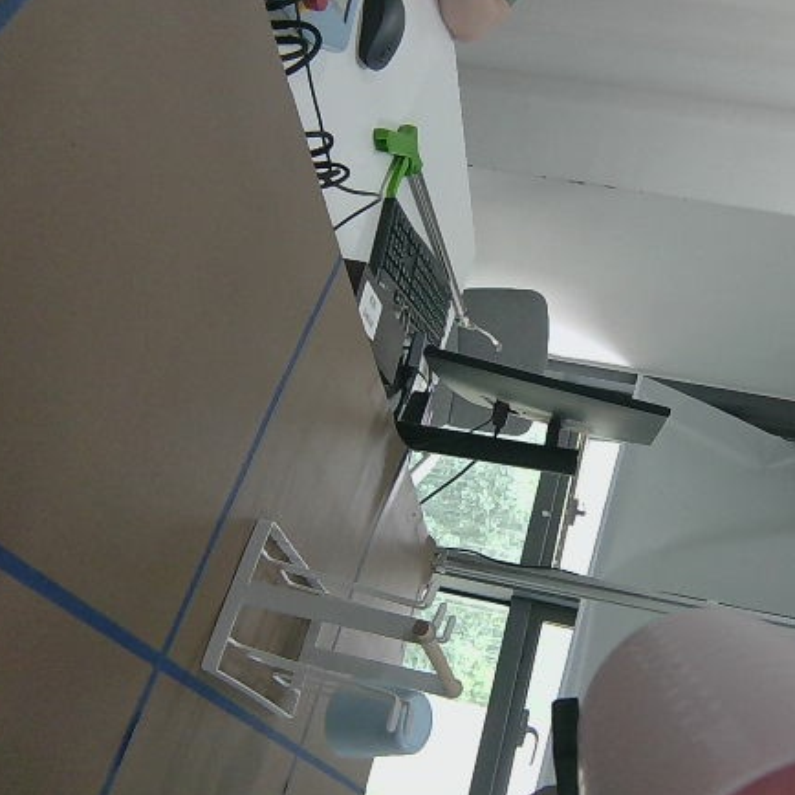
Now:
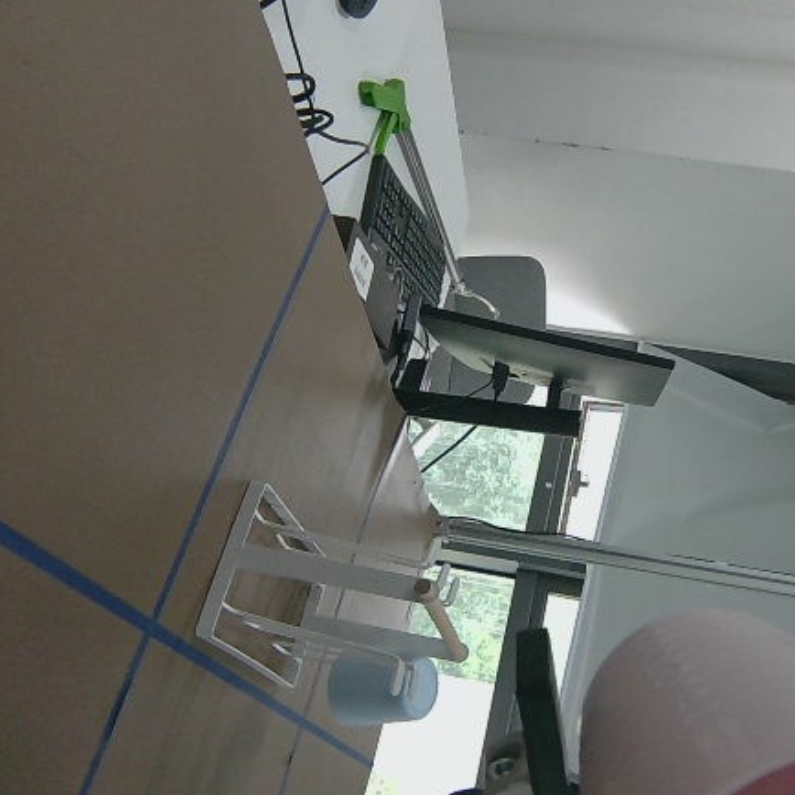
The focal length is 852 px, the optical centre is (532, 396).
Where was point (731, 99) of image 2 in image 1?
[735, 143]
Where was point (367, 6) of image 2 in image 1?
[384, 59]
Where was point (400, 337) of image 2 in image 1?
[404, 373]
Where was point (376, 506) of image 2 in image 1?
[376, 539]
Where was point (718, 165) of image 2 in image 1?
[721, 207]
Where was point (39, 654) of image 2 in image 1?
[58, 688]
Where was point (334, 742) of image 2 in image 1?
[329, 771]
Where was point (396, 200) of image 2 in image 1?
[405, 240]
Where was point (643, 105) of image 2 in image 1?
[649, 145]
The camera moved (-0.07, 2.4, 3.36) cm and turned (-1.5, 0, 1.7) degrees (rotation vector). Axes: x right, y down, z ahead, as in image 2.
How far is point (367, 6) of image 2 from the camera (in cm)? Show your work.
In image 1: (384, 59)
Lens distortion: small
Corrected for the turn = (384, 59) rotated by (1.5, 0, -1.7) degrees = (372, 38)
Disparity in y = 38 - 6 = 32 px
Pixels from centre = 38 - 396 = -358 px
Depth = (focal length × move down - pixels from centre × move ahead) / disparity = (852 × 2.4 - (-358) × 3.36) / 32 = (2044.8 - (-1202.88)) / 32 = 3247.68 / 32 = 101.5 cm
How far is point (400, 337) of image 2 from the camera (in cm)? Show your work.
In image 1: (404, 373)
Lens distortion: small
Corrected for the turn = (404, 373) rotated by (1.5, 0, -1.7) degrees = (403, 354)
Disparity in y = 354 - 337 = 17 px
Pixels from centre = 354 - 396 = -42 px
Depth = (focal length × move down - pixels from centre × move ahead) / disparity = (852 × 2.4 - (-42) × 3.36) / 17 = (2044.8 - (-141.12)) / 17 = 2185.92 / 17 = 128.6 cm
